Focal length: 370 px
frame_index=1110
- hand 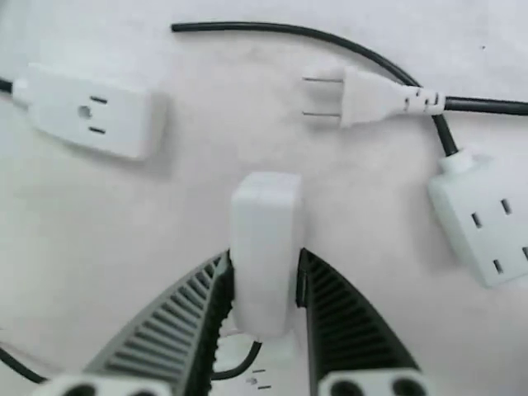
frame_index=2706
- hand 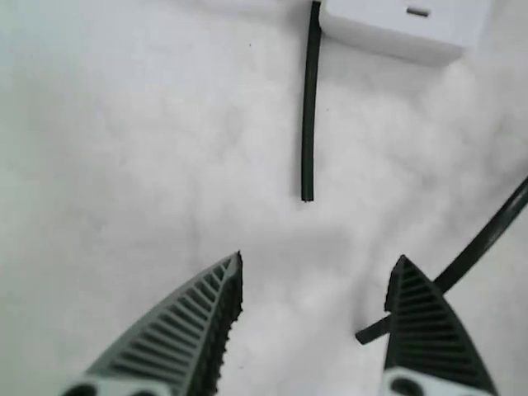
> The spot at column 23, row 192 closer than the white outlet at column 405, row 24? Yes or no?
no
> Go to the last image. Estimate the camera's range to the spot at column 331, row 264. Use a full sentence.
The distance between the lens and the spot at column 331, row 264 is 13.2 cm.
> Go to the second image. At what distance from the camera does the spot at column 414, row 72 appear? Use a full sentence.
Measured from the camera, the spot at column 414, row 72 is 12.1 cm away.
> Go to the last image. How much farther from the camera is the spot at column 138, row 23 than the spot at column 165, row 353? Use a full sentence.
From the camera, the spot at column 138, row 23 is more distant than the spot at column 165, row 353 by 4.3 cm.
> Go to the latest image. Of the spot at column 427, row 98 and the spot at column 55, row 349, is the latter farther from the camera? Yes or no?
yes
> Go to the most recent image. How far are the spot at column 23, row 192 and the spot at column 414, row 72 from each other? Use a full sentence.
In the real scene, the spot at column 23, row 192 and the spot at column 414, row 72 are separated by 14.5 cm, point to point.
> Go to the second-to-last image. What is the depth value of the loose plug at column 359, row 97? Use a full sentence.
The estimated depth of the loose plug at column 359, row 97 from the camera is 13.3 cm.
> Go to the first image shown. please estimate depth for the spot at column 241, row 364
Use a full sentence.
The spot at column 241, row 364 lies at roughly 19.0 cm from the camera.
